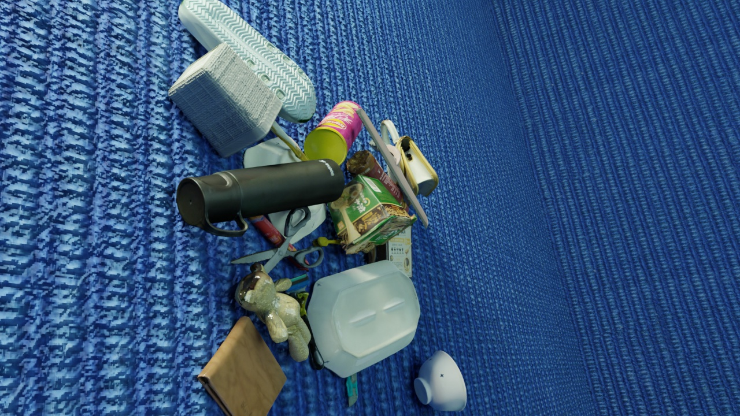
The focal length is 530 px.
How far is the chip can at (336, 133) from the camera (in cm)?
94.1
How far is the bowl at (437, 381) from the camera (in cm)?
101.1
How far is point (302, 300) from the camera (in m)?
0.766
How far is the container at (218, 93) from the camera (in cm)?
71.6
